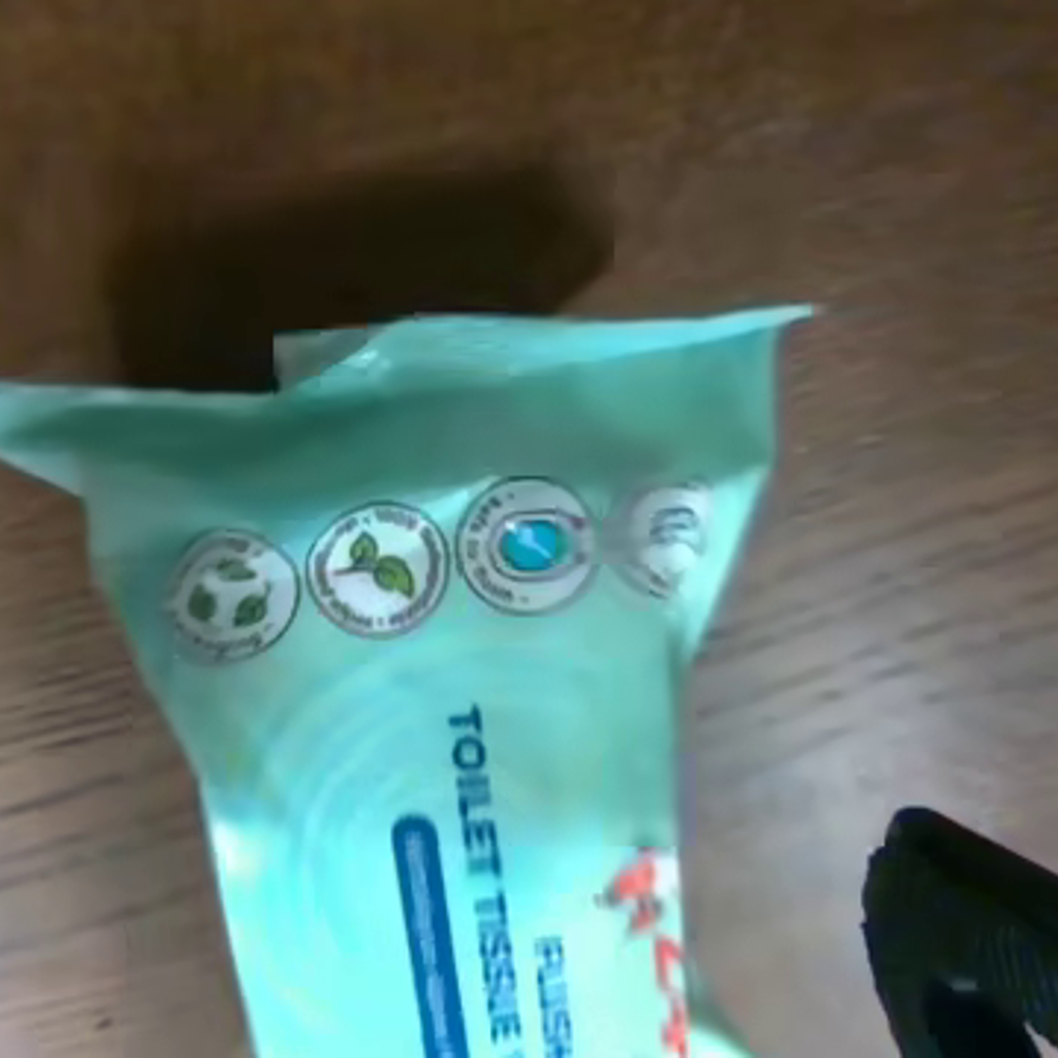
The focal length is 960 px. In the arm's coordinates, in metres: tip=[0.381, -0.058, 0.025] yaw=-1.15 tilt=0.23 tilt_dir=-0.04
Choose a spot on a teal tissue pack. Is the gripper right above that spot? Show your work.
Teal tissue pack: at (445, 706)
Going straight down, the gripper lands at: (404, 840)
Offset right in the image: about 0.004 m
Offset up in the image: about 0.015 m
Image right, in the arm's axes = (cos(yaw), sin(yaw)) = (cos(-1.15), sin(-1.15)) = (0.408, -0.913)
Image up, in the arm's axes = (-sin(yaw), cos(yaw)) = (0.913, 0.408)
Move = offset right * image right + offset up * image up = 0.004 * (0.408, -0.913) + 0.015 * (0.913, 0.408) = (0.015, 0.002) m
New position = tip + move = (0.381, -0.058) + (0.015, 0.002) = (0.396, -0.056) m
Distance to move = sqrt(0.015^2 + 0.002^2) = 0.015 m
Lined up (within 0.02 m)? 0.015 < 0.02, so yes
